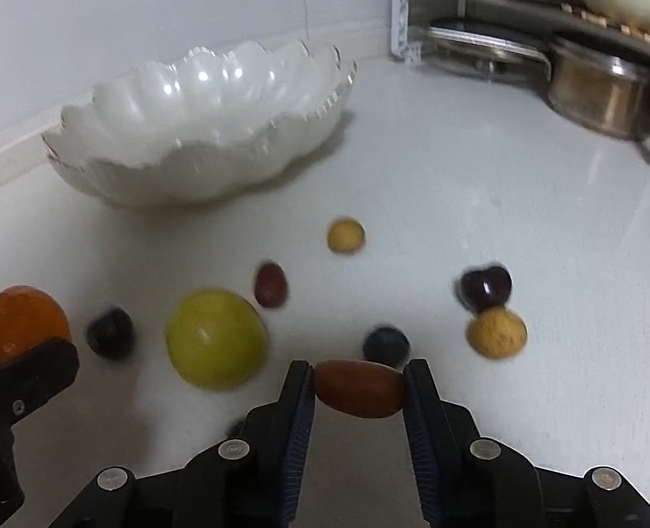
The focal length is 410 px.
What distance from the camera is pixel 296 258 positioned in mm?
257

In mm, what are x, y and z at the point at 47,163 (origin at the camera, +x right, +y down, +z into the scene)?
(-342, -120, 411)

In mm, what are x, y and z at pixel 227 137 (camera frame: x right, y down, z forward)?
(-95, -122, 378)

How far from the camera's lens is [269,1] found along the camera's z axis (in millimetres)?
460

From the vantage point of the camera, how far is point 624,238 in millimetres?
248

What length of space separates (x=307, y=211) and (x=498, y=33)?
19.24 inches

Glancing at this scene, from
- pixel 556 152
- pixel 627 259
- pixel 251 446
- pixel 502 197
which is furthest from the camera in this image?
pixel 556 152

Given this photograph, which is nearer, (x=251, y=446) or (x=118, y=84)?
(x=251, y=446)

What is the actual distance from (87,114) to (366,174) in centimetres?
29.2

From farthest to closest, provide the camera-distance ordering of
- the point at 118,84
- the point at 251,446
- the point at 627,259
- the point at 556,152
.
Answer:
1. the point at 118,84
2. the point at 556,152
3. the point at 627,259
4. the point at 251,446

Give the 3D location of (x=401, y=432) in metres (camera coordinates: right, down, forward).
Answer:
(0.033, 0.074, 0.169)

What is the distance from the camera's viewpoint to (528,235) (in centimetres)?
25.8

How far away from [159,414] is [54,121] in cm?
41.1

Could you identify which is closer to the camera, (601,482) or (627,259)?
(601,482)

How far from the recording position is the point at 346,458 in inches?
6.41

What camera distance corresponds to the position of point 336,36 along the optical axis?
0.531m

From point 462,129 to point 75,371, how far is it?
1.253 ft

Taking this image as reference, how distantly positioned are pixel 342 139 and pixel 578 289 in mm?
243

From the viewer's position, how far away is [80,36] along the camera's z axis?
36.4 centimetres

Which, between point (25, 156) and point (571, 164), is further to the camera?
point (25, 156)

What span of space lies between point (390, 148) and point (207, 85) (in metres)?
0.231

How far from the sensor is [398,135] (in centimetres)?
37.4

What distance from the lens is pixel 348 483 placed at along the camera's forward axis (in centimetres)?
15.4
